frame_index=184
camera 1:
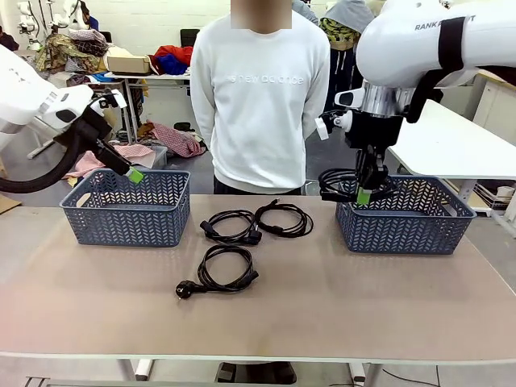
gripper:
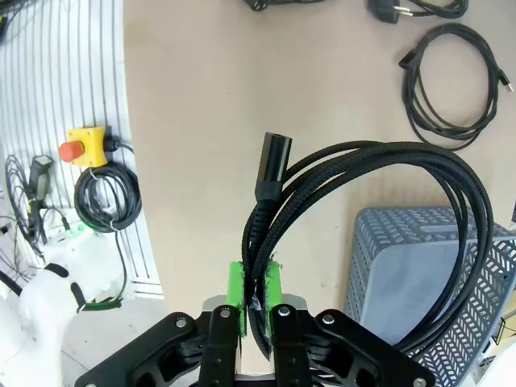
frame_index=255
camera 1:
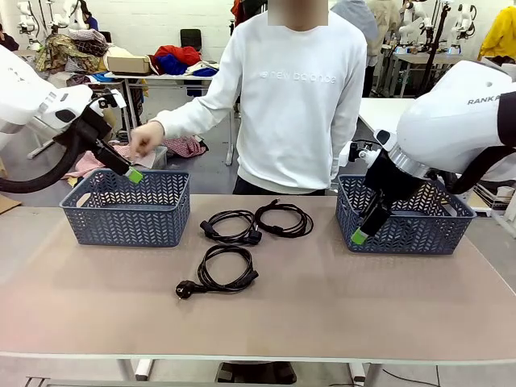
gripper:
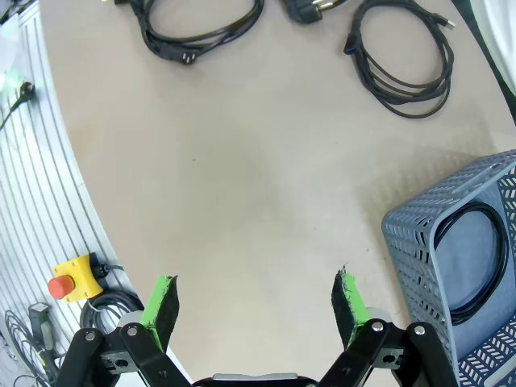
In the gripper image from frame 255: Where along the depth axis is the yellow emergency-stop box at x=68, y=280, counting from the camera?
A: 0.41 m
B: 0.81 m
A
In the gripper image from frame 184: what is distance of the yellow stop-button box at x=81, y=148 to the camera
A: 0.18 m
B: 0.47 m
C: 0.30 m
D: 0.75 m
B
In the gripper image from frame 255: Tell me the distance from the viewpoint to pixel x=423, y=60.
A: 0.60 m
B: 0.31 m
B
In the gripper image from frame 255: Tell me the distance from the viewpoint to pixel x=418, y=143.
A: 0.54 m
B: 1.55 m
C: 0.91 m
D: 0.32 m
D
